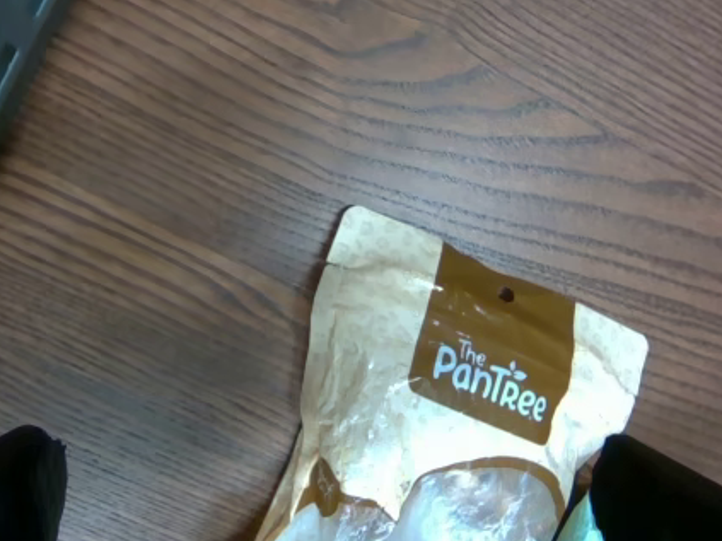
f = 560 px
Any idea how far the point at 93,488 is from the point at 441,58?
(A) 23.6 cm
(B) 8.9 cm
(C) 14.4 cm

(A) 23.6 cm

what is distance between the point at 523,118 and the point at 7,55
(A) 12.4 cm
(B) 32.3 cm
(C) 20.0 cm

(C) 20.0 cm

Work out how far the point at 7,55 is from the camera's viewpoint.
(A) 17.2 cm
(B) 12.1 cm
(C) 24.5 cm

(A) 17.2 cm

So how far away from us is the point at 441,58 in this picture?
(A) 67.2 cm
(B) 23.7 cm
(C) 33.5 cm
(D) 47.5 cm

(B) 23.7 cm

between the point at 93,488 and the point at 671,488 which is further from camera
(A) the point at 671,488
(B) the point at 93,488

(B) the point at 93,488

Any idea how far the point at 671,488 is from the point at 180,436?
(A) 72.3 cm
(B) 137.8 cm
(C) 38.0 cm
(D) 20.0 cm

(D) 20.0 cm

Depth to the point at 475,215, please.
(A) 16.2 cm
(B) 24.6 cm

(B) 24.6 cm

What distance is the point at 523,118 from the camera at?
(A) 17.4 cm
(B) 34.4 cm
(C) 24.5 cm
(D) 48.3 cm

(C) 24.5 cm

